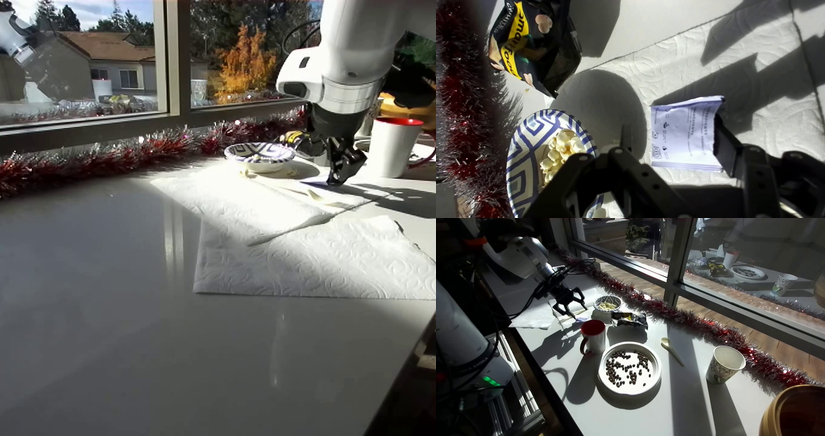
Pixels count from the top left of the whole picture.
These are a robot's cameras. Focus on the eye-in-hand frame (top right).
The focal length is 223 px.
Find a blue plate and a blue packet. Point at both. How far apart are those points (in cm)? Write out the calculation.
Blue plate: pixel (524, 151), depth: about 28.8 cm
Blue packet: pixel (684, 136), depth: about 17.5 cm
Gap in the image plane: about 18.3 cm
Depth gap = 28.8 - 17.5 = 11.3 cm
Total distance = sqrt(gap in the image plane^2 + depth gap^2) = sqrt(18.3^2 + 11.3^2) = 21.5 cm
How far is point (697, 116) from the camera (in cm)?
16.8
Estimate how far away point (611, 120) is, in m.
0.26
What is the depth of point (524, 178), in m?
0.29
